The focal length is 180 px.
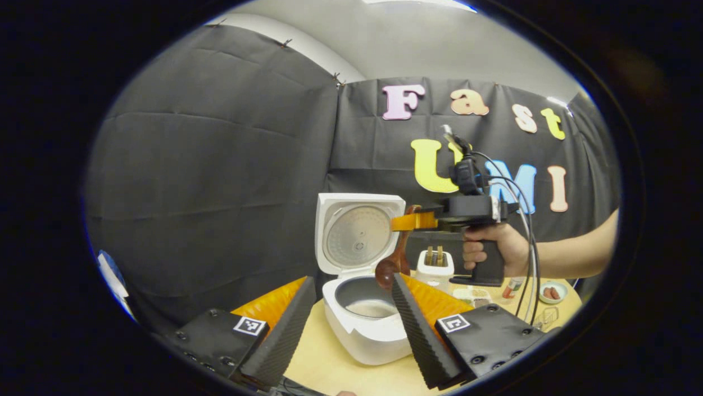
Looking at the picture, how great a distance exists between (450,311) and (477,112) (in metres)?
1.205

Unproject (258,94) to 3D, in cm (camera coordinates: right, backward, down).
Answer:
(-45.1, -64.4, -57.4)

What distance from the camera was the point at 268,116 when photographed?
722 mm

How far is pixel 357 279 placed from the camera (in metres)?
0.448

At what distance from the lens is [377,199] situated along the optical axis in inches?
17.03

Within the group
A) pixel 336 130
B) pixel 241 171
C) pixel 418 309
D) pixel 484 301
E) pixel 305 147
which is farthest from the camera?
pixel 336 130

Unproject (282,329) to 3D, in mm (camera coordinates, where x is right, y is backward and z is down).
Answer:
(-36, -63, 77)

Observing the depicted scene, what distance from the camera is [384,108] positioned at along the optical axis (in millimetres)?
1040

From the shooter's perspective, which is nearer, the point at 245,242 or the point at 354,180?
the point at 245,242

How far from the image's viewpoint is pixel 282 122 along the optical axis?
800 mm

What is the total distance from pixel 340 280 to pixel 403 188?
69.8 centimetres

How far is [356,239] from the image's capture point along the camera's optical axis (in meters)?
0.463

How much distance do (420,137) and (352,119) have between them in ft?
1.571

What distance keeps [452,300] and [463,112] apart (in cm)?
117.3

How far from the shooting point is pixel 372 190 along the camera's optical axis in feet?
3.409

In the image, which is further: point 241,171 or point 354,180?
point 354,180

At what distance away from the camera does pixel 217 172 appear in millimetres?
554

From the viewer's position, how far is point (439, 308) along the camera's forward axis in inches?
3.08

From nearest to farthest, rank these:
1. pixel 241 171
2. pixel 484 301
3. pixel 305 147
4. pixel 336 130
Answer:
1. pixel 484 301
2. pixel 241 171
3. pixel 305 147
4. pixel 336 130

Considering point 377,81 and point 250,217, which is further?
point 377,81

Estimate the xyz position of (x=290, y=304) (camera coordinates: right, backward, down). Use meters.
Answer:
(-0.040, -0.092, 0.078)

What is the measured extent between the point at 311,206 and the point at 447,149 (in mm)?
862

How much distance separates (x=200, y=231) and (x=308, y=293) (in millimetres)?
660
